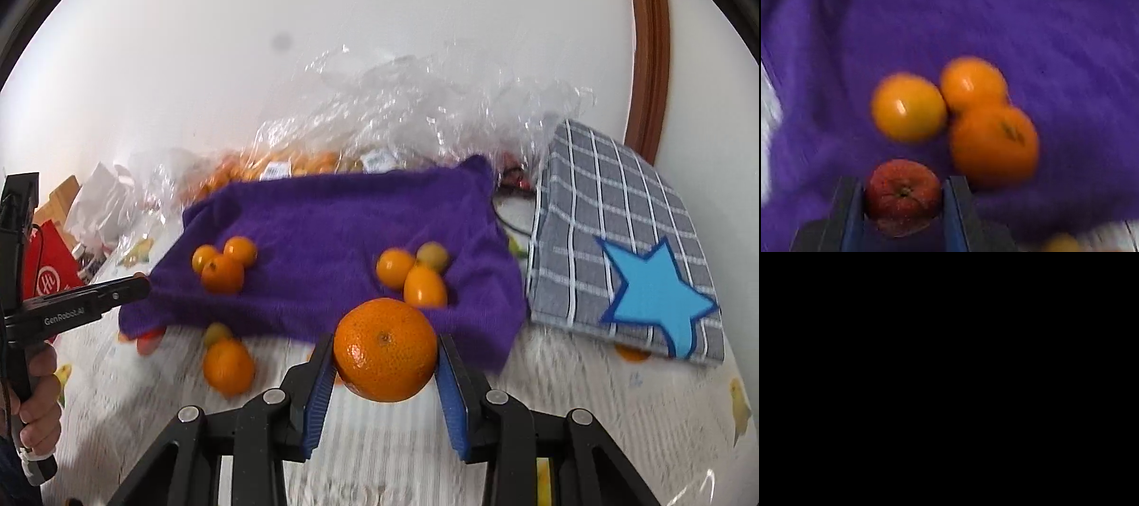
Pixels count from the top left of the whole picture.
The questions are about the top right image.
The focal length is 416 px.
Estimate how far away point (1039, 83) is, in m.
0.258
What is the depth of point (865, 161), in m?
0.175
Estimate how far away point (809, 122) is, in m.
0.168
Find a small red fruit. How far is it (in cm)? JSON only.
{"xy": [903, 197], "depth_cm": 11.5}
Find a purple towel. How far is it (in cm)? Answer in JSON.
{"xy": [976, 13], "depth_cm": 29.4}
